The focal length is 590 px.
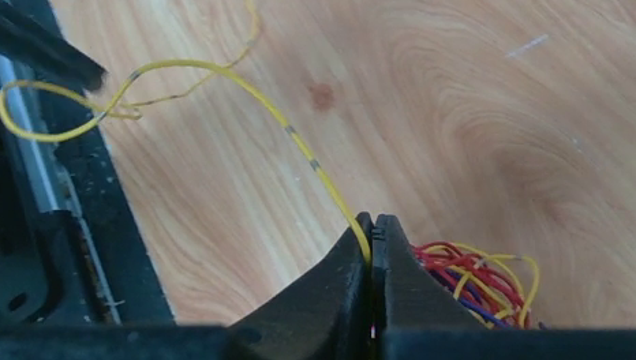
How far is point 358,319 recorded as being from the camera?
3.37 inches

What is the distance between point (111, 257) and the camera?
1.094ft

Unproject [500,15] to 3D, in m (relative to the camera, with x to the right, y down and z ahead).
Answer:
(0.091, -0.082, 0.279)

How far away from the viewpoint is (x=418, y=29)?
0.962 ft

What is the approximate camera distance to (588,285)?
0.23 m

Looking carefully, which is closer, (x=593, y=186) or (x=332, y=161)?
(x=593, y=186)

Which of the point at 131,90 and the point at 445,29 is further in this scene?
the point at 131,90

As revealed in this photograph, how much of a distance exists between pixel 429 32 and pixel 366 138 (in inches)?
2.53

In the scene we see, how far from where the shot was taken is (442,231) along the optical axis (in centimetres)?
25.6

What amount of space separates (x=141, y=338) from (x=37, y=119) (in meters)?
0.38

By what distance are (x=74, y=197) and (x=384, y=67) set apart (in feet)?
0.64

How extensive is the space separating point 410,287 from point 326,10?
0.25m

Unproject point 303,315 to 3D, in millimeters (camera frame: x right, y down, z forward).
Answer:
(-2, 19, 85)

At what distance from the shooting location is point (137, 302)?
31.7cm

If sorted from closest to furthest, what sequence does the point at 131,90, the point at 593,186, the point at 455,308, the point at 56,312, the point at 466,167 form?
the point at 455,308 < the point at 593,186 < the point at 466,167 < the point at 56,312 < the point at 131,90

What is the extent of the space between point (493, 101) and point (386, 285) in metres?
0.19

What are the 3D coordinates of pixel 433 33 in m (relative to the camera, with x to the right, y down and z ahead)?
(0.059, -0.074, 0.289)

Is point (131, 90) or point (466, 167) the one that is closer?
point (466, 167)

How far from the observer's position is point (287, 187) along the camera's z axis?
292 mm

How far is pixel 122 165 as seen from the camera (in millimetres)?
334

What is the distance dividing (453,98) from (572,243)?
0.09 m

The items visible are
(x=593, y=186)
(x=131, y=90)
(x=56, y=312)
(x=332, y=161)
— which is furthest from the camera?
(x=131, y=90)

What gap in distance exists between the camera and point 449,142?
0.27 metres
